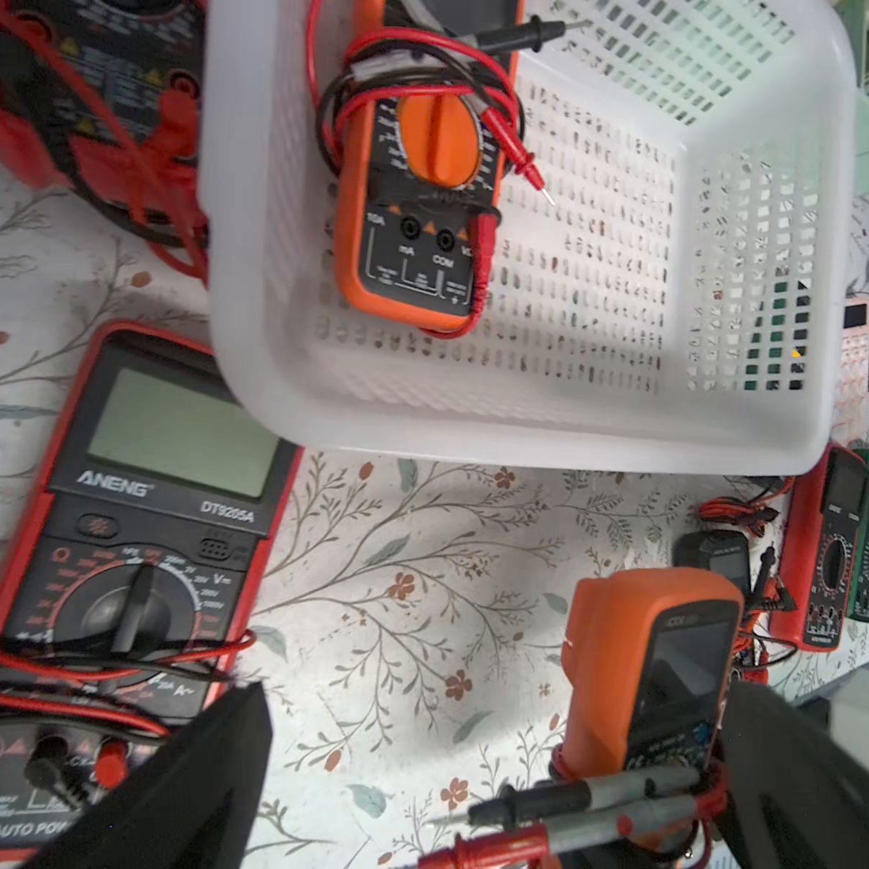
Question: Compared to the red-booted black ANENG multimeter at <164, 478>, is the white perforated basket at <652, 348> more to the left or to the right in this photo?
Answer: right

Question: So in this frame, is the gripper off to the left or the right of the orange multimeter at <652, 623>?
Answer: left

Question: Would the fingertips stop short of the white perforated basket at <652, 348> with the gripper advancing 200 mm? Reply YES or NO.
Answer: YES

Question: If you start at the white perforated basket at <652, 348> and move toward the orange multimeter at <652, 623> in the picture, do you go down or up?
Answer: down

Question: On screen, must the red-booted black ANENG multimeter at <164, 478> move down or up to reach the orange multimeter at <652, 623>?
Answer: down

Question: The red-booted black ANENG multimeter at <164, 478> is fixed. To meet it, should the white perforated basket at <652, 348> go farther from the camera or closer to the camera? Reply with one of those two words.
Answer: closer

